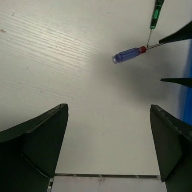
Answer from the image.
Need the left-right offset of the green-handled screwdriver at (x=158, y=6) wrt the fingertips. In millimetres, please.

Around 97mm to the right.

How far from the camera would you say the green-handled screwdriver at (x=158, y=6) is, in millimetres?

It's about 367mm away.

